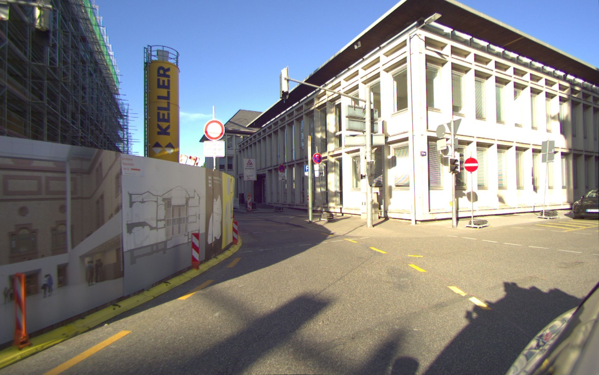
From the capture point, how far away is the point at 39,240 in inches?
130

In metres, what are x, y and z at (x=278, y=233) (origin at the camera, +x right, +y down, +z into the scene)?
(-0.67, 1.86, 11.96)

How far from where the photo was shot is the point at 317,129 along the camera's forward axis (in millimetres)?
23403

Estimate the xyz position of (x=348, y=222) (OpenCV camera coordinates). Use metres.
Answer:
(2.62, 1.82, 15.44)

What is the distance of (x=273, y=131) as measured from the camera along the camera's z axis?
106 feet

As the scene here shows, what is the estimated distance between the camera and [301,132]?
2698cm

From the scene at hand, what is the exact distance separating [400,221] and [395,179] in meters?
2.29

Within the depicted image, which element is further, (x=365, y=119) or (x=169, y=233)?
(x=365, y=119)

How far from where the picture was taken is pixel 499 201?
16.9 meters

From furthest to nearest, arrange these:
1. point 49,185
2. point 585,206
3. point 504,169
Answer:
point 504,169, point 585,206, point 49,185

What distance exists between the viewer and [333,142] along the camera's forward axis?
21584 millimetres

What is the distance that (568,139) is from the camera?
71.8 ft

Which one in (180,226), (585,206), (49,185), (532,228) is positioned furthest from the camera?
(585,206)

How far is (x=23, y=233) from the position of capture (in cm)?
319

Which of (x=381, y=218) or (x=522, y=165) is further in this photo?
(x=522, y=165)

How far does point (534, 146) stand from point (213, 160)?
41886 millimetres

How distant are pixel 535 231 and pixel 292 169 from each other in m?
19.9

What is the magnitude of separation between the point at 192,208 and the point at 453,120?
37.5 ft

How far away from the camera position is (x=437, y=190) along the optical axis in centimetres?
1494

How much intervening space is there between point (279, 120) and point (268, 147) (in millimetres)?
4384

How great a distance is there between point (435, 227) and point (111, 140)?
133 ft

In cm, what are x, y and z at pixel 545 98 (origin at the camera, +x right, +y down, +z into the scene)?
(1610, -526, 1996)

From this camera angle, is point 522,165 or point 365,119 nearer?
point 365,119
